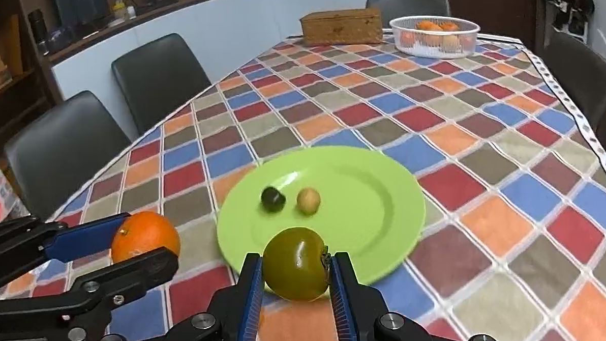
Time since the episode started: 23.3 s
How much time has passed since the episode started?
23.3 s

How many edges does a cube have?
A cube has 12 edges.

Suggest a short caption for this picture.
Robot grippers at a checkered dining table

Tell me if the smooth olive-green tomato located at [295, 263] would slide into a 2 in opening without touching the sides.
Yes.

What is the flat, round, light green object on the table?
It is a plate.

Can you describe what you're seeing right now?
Two grippers, one holding an orange fruit and the other an olive-green one, are over a table with a colourful checkered cloth, a green plate with two small round items, a basket and a bowl of fruit.

